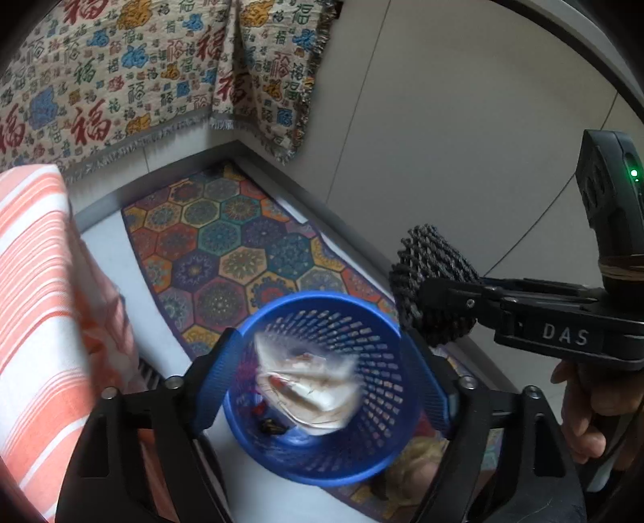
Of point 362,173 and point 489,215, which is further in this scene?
point 362,173

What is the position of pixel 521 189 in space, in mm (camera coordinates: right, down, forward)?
(333, -128, 292)

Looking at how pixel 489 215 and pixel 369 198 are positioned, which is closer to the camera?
pixel 489 215

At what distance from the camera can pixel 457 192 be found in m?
0.40

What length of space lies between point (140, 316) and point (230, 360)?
22.25 inches

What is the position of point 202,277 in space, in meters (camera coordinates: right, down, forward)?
(-0.292, 0.026, 0.585)

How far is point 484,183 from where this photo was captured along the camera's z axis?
1.127ft

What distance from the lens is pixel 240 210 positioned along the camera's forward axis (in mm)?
746

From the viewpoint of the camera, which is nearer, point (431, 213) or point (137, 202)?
point (431, 213)

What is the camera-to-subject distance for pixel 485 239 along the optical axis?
1.291 ft

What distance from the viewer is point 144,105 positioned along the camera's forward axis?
416 millimetres

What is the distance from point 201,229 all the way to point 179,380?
2.246ft

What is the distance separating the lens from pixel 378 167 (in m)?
0.50

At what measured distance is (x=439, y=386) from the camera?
0.07 meters

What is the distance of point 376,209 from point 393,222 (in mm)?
51

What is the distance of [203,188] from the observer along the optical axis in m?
0.77

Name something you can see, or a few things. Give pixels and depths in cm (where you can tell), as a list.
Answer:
- blue perforated basket (322, 295)
- colourful hexagon-patterned rug (225, 249): 64.9 cm
- orange-striped cloth (36, 281)
- pale wall (442, 120): 33.7 cm
- crumpled white wrapper (310, 386)

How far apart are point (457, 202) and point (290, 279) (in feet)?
1.41
